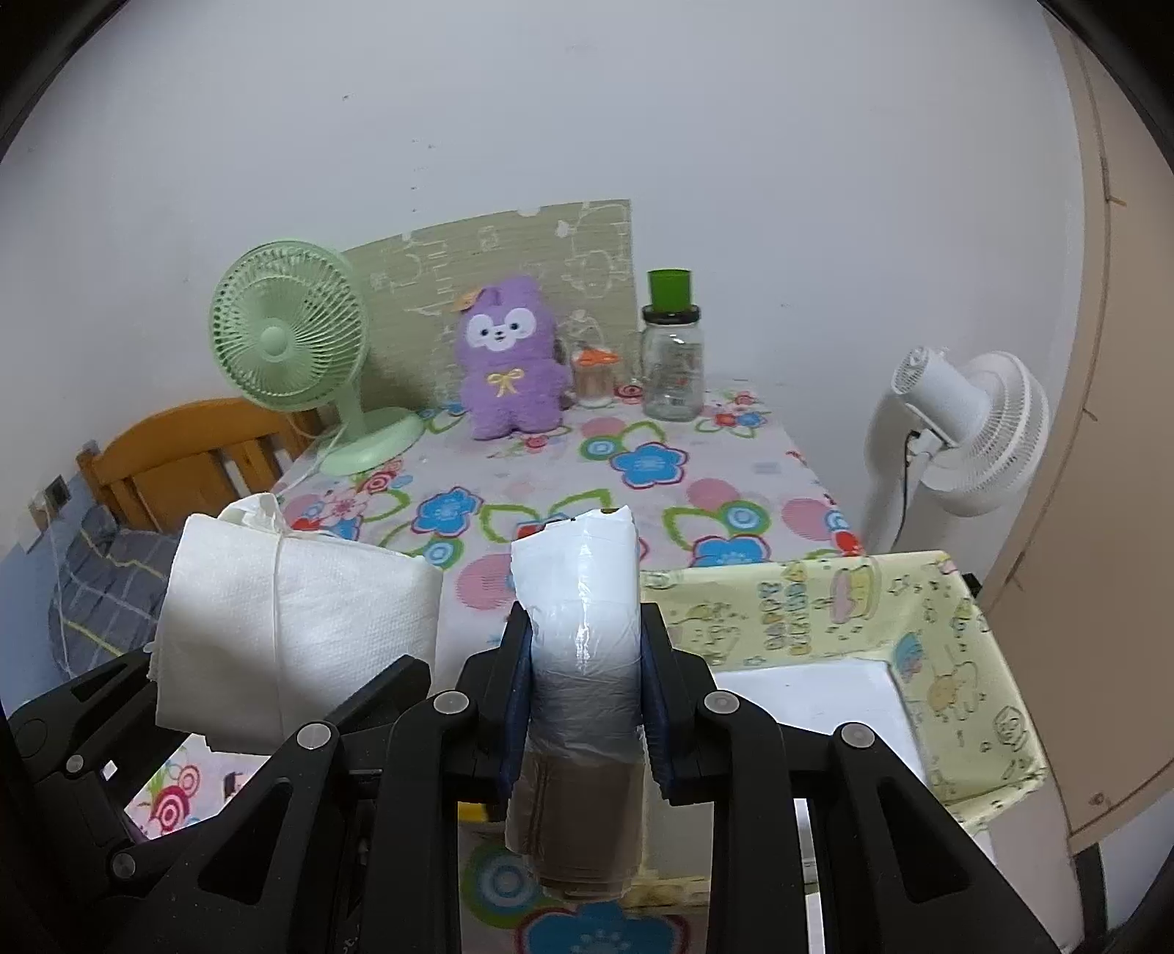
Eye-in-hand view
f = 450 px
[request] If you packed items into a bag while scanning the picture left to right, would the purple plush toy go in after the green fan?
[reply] Yes.
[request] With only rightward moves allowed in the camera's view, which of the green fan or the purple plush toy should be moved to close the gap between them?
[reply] The green fan.
